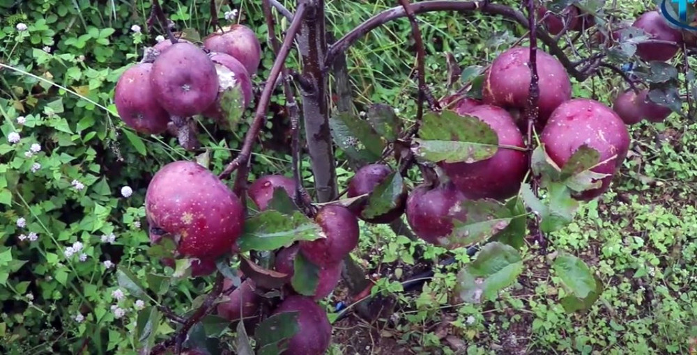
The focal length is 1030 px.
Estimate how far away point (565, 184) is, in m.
0.861
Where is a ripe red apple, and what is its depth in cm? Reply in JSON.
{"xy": [589, 133], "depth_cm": 87.9}
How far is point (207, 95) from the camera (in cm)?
92.6
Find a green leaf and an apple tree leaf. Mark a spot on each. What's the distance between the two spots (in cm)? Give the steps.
Green leaf: at (454, 138), depth ≈ 89.9 cm
Apple tree leaf: at (489, 273), depth ≈ 88.9 cm
Difference in the image plane ≈ 12.0 cm
Depth difference = 89.9 - 88.9 = 1.0 cm
Distance = √(difference in the image plane² + depth difference²) = √(12.0² + 1.0²) = 12.0 cm
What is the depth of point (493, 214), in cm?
89.3
